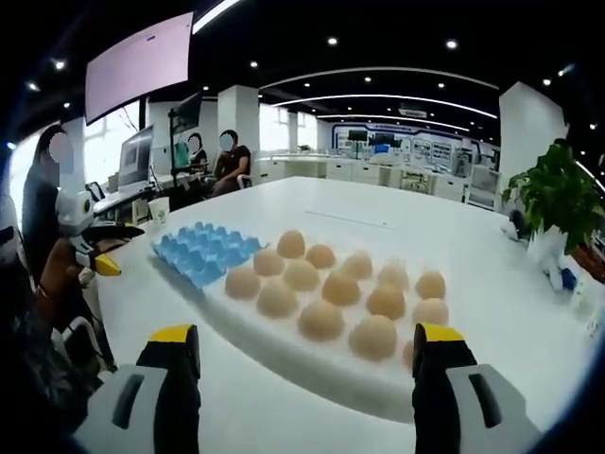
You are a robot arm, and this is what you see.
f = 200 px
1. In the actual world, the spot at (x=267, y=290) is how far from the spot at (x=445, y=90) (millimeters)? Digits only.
5316
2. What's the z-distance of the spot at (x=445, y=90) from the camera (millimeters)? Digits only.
2776
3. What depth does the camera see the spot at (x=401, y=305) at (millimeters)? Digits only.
180
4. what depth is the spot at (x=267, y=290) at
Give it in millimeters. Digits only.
200
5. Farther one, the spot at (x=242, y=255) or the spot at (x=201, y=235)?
spot at (x=201, y=235)
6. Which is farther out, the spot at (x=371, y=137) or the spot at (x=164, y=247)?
spot at (x=371, y=137)
